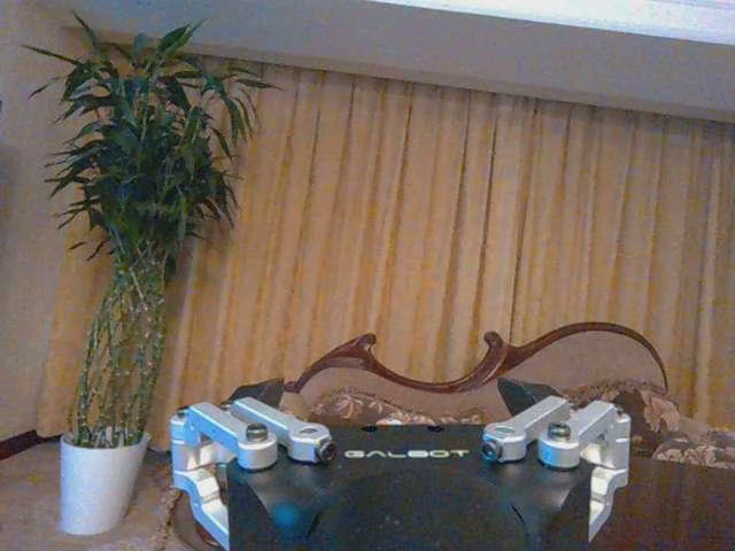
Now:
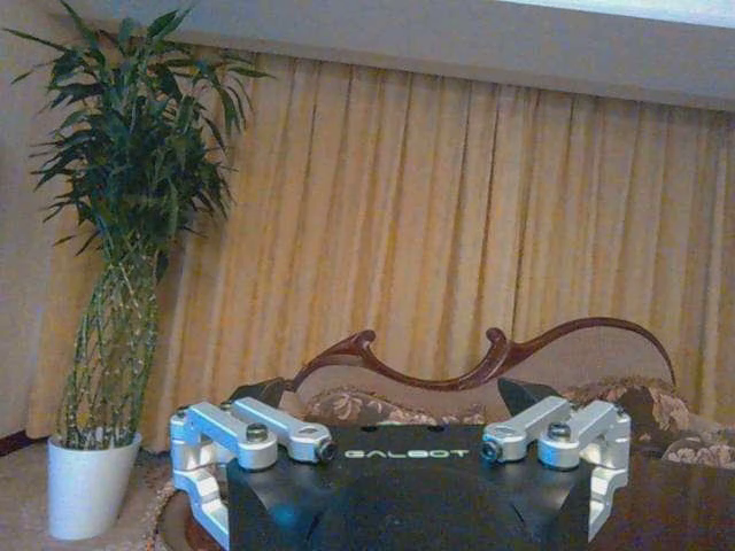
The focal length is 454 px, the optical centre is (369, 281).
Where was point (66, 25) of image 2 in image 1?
[79, 39]
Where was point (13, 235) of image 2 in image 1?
[26, 241]
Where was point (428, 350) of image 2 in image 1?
[428, 354]
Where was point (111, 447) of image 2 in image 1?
[121, 445]
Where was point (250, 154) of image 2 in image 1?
[256, 162]
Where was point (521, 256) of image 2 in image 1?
[520, 262]
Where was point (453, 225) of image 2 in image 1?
[452, 231]
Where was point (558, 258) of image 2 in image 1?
[556, 264]
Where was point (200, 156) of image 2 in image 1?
[208, 165]
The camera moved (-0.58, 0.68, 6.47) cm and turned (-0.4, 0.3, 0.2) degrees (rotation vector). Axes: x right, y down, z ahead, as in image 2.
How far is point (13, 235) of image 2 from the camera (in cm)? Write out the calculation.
In image 1: (26, 241)
Lens distortion: small
With the camera's turn undone = (26, 241) rotated by (0.4, -0.3, -0.2) degrees = (22, 239)
Parallax in x = 22 - 13 = 9 px, too small to triangulate
Depth ≈ 221.7 cm
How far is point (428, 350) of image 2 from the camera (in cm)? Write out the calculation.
In image 1: (428, 354)
Lens distortion: small
With the camera's turn undone = (428, 354) rotated by (0.4, -0.3, -0.2) degrees = (426, 351)
Parallax in x = 426 - 428 = -2 px, too small to triangulate
Depth ≈ 249.8 cm
